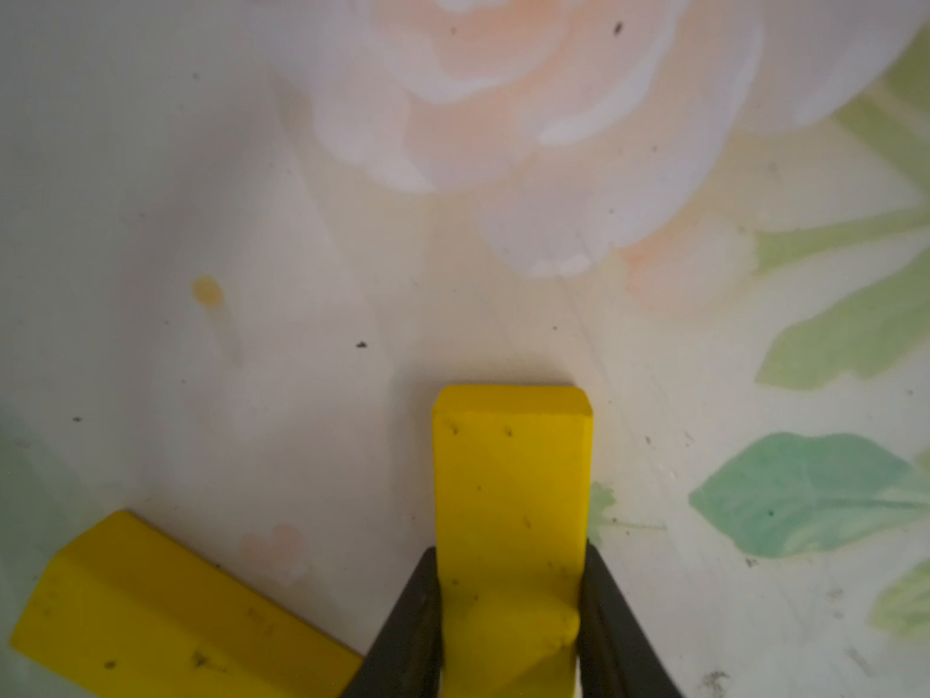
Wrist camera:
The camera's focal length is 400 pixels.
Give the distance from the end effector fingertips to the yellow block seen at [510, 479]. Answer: The yellow block seen at [510, 479] is 3.3 cm away.
